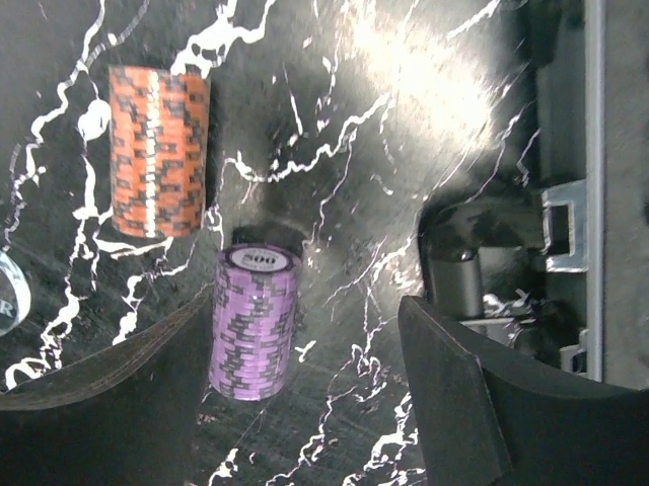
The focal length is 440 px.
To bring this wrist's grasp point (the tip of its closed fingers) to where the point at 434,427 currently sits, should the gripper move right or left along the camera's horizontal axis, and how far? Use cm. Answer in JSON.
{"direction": "right", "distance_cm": 3.3}

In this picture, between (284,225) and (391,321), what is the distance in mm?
79

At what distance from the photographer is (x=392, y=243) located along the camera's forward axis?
22.5cm

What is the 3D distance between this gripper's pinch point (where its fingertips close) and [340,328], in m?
0.10

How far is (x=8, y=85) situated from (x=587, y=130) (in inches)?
9.78

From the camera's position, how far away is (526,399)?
0.06 metres

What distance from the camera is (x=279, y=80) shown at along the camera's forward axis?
20.0 cm

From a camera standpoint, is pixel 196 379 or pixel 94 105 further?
pixel 94 105

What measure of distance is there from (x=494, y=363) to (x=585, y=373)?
0.432 feet

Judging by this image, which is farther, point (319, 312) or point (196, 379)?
point (319, 312)

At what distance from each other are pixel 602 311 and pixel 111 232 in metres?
0.23

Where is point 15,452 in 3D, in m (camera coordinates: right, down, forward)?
(-0.036, 0.025, 0.050)

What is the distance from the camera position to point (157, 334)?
105 mm

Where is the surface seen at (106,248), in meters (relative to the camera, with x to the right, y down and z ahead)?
(-0.116, 0.003, 0.230)

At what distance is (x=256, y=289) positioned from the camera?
19.2 centimetres

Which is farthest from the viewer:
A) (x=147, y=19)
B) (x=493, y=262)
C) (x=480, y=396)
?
(x=493, y=262)

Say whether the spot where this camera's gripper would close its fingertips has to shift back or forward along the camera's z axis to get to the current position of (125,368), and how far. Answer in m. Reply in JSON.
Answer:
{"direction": "back", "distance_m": 0.065}

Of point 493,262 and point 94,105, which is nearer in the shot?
point 94,105

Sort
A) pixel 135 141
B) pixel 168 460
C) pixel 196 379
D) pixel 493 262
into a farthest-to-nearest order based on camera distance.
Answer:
pixel 493 262 > pixel 135 141 > pixel 196 379 > pixel 168 460

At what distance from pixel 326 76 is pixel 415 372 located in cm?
13.6

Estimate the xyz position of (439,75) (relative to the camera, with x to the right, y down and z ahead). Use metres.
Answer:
(0.051, -0.075, 0.198)

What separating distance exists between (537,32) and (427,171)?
7.1 centimetres

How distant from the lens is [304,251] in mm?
228

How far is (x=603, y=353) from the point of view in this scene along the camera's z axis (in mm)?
181

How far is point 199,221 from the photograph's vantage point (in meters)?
0.20

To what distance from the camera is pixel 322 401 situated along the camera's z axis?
10.23 inches

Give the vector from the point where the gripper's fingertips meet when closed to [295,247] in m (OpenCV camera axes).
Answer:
(-0.009, -0.018, 0.078)
